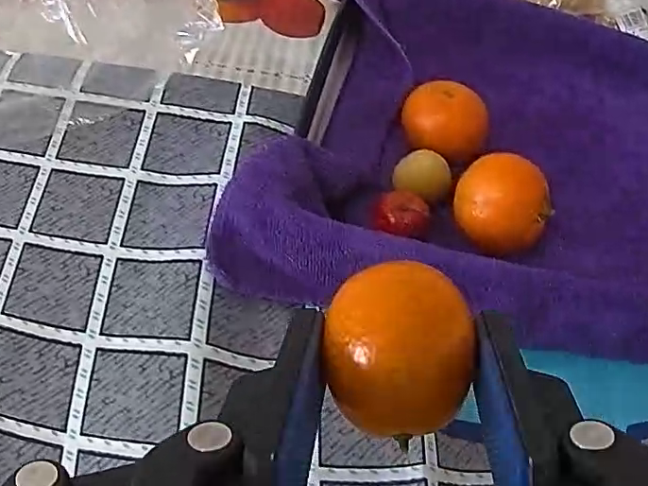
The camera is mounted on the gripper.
Would shoving the purple towel @ (640, 138) leftward bring it closer to the middle of the picture?
A) yes B) no
A

If a flash went off at the camera, which object would its light reach first, the small red fruit @ (399, 210) or the big orange @ (399, 330)?
A) the big orange B) the small red fruit
A

Would the big orange @ (399, 330) take up more of the picture if it were relocated to the small red fruit @ (399, 210)'s position?
A) yes B) no
B

Is a small leftward camera yaw a good way to centre the purple towel @ (640, 138)?
A) yes B) no
B

